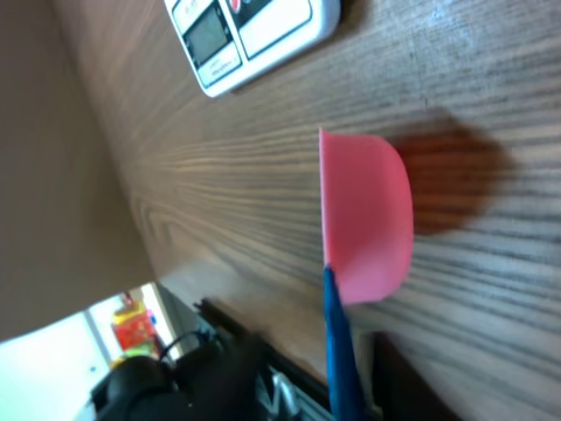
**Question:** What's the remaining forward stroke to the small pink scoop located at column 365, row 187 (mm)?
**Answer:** 55 millimetres

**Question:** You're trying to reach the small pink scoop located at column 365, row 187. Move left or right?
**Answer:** Right

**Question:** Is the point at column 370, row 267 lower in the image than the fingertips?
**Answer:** No

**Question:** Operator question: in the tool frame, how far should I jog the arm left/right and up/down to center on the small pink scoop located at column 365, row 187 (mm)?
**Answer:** 15 millimetres right / 22 millimetres up

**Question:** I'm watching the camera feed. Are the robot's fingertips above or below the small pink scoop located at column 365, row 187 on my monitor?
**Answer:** Below

